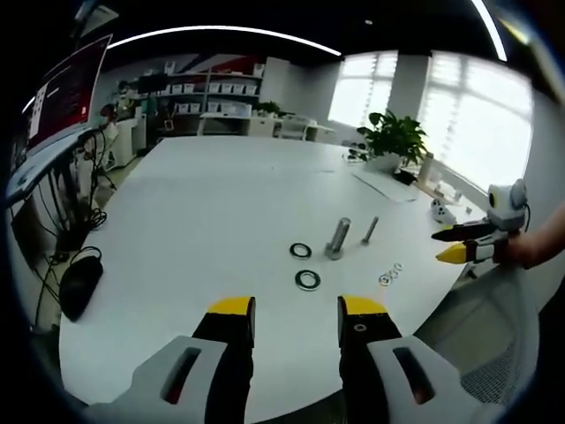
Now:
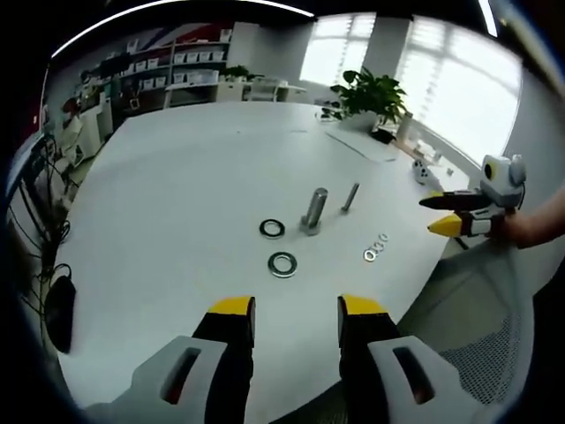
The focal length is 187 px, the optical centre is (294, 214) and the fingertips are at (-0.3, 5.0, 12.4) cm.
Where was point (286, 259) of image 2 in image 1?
[311, 276]
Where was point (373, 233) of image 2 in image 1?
[389, 262]
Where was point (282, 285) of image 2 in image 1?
[306, 297]
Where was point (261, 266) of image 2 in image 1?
[289, 280]
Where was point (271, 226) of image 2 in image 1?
[300, 249]
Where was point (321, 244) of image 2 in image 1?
[343, 267]
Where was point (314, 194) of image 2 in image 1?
[339, 223]
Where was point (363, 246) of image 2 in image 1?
[379, 272]
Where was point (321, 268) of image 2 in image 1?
[341, 287]
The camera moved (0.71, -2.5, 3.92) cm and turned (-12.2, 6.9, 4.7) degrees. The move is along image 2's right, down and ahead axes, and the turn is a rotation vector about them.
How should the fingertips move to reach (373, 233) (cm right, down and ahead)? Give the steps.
In image 1: (389, 262)
Lens distortion: too large to triangulate
Estimated depth ≈ 30.0 cm
Right of the camera ≈ 13.7 cm
Down from the camera ≈ 3.2 cm
From the fingertips = (right, down, depth) - fingertips = (13.7, 3.2, 30.0) - (-0.3, 5.0, 12.4) = (14.0, -1.8, 17.6) cm
Between the fingers? no
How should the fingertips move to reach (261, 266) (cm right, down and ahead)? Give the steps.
In image 1: (289, 280)
Lens distortion: small
With the camera's turn undone = (289, 280) rotated by (12.2, -6.9, -4.7) degrees = (271, 239)
Shift in y = 239 - 266 = -27 px
Pixels from centre = 239 - 214 = 25 px
Depth = (focal length · move down - pixels from centre · move ahead) / shift = (187 · (-2.5) - 25 · 3.92) / (-27) = (-467.5 - 98) / (-27) = -565.5 / (-27) = 20.9 cm
Right of the camera ≈ -3.8 cm
Down from the camera ≈ 6.0 cm
From the fingertips = (right, down, depth) - fingertips = (-3.8, 6.0, 20.9) - (-0.3, 5.0, 12.4) = (-3.5, 1.0, 8.5) cm
Between the fingers? no
